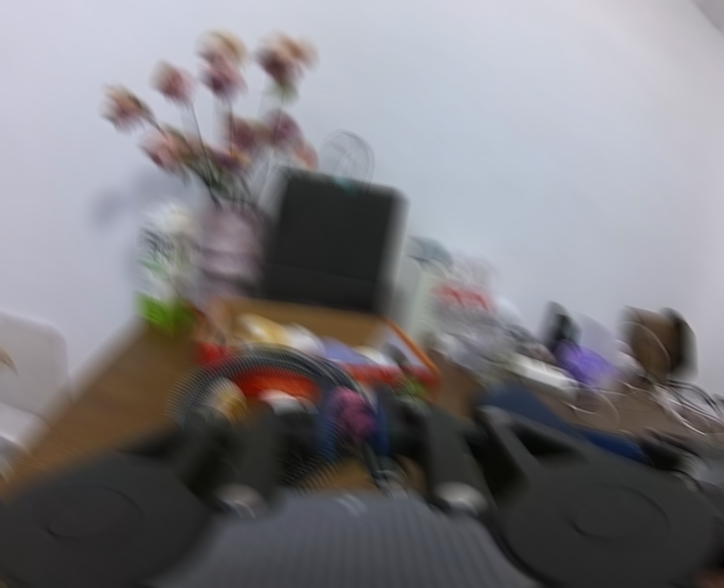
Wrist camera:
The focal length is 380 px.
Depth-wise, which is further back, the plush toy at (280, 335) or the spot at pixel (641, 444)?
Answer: the plush toy at (280, 335)
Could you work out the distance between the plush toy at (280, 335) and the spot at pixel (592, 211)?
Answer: 96.0 cm
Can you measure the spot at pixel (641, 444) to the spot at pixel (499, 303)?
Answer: 76.3 cm
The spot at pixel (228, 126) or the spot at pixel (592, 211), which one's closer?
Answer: the spot at pixel (228, 126)
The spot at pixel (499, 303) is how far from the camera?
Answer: 93.0 cm
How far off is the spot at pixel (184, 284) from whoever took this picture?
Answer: 66.0 cm
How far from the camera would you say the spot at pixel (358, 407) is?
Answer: 12.8 cm
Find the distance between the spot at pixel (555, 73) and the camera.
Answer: 84.5 cm
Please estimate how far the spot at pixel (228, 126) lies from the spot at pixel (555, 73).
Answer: 90.5 cm
